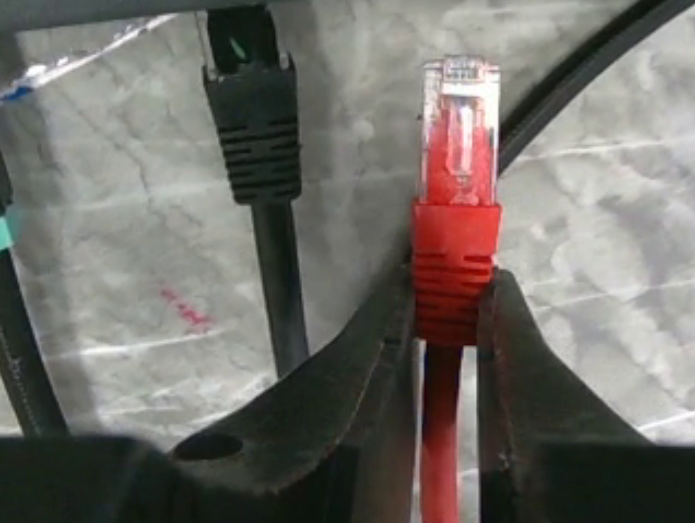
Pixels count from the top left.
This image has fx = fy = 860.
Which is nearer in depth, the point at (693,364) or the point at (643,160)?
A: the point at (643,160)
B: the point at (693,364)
A: the point at (643,160)
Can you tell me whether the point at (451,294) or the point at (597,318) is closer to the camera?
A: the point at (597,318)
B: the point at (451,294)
B: the point at (451,294)
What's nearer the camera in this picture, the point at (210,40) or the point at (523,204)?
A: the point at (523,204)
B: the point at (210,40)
B: the point at (210,40)
